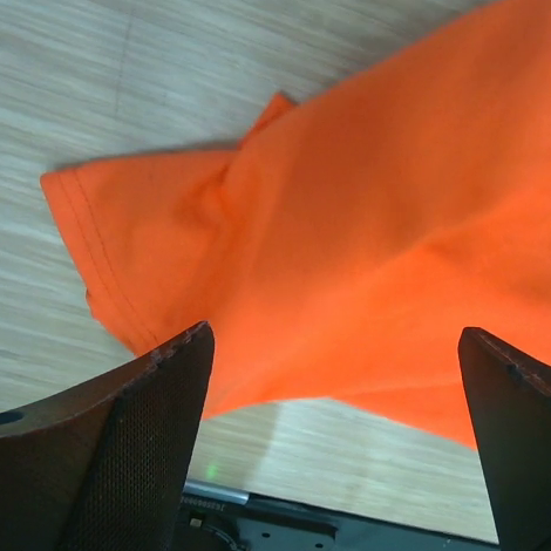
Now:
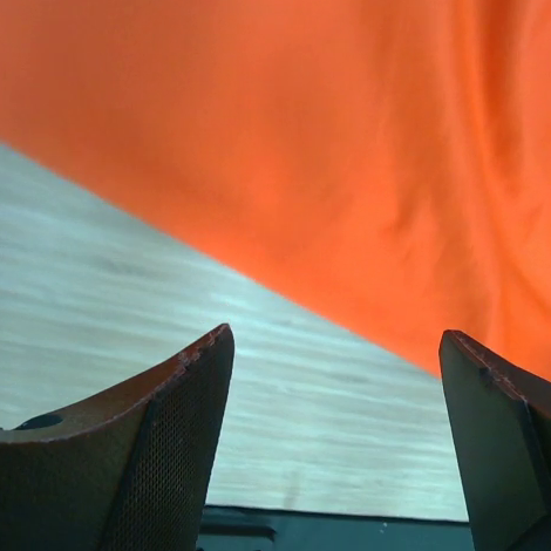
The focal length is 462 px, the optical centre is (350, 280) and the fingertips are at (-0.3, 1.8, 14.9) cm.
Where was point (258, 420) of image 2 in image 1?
[324, 438]
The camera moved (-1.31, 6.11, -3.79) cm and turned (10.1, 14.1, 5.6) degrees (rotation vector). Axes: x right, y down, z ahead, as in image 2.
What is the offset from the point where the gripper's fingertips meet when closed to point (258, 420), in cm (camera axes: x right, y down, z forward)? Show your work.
In image 1: (324, 438)
Lens distortion: small
With the camera's turn undone = (324, 438) rotated by (-10.1, -14.1, -5.6) degrees = (221, 554)
Shift in y = 554 − 420 = 134 px
Pixels from centre = 554 − 280 = 274 px
Depth = (focal length × move down − pixels from centre × move ahead) ÷ shift = (462 × 6.11 − 274 × (-3.79)) ÷ 134 = (2822.82 − (-1038.46)) ÷ 134 = 3861.28 ÷ 134 = 28.8 cm
Right of the camera = (x − centre x) × depth ÷ focal length = (258 − 350) × 28.8 ÷ 462 = -5.7 cm
Down from the camera = (y − centre y) × depth ÷ focal length = (420 − 280) × 28.8 ÷ 462 = 8.7 cm
From the fingertips = (right, down, depth) − fingertips = (-5.7, 8.7, 28.8) − (-0.3, 1.8, 14.9) = (-5.4, 6.9, 13.9) cm
Would closing now pinch that exact spot? no
